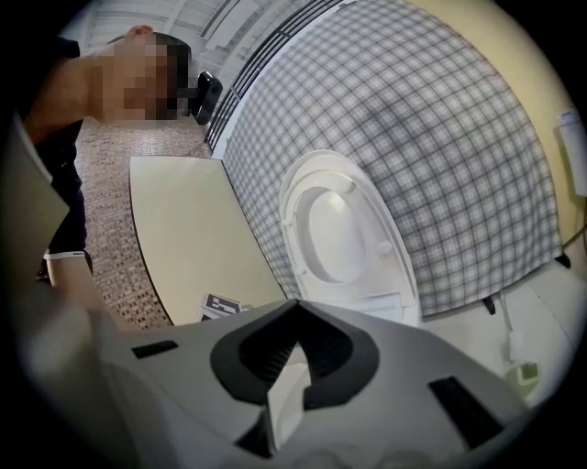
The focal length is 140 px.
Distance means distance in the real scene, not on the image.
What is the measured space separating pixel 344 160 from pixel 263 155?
2.028ft

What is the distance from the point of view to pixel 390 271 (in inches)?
11.81

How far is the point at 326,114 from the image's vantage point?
0.473 m

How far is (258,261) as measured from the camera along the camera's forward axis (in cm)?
112.6

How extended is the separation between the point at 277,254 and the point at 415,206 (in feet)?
2.915

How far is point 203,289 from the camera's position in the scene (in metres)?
0.755

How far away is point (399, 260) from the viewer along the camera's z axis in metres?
0.276

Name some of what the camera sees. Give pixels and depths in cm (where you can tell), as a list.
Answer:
- cream panel [183,238]: 76.2 cm
- person [69,197]

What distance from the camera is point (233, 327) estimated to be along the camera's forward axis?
63mm

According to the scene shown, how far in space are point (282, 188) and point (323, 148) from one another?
0.263m

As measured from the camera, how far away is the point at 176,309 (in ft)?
1.960

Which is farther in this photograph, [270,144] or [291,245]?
[270,144]

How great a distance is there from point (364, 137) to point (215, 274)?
1107 millimetres

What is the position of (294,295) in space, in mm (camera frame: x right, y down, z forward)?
(6, 500, 1095)

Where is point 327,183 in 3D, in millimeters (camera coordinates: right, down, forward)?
(93, -142, 361)

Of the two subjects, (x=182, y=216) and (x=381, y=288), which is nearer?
(x=381, y=288)

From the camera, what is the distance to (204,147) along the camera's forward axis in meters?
2.458

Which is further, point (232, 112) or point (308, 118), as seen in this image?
point (232, 112)
